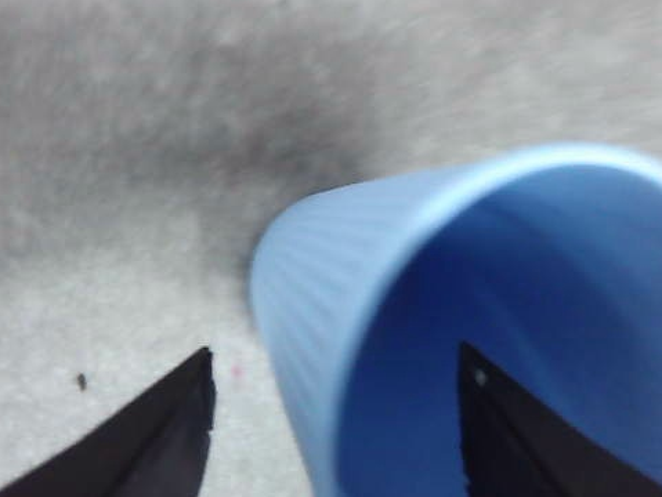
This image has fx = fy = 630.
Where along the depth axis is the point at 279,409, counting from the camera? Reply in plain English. Estimated at 7.8 in.
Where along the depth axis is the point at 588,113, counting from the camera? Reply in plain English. Estimated at 8.8 in.
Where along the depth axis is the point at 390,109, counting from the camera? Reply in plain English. Estimated at 7.8 in.
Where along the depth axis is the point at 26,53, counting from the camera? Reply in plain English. Estimated at 6.4 in.
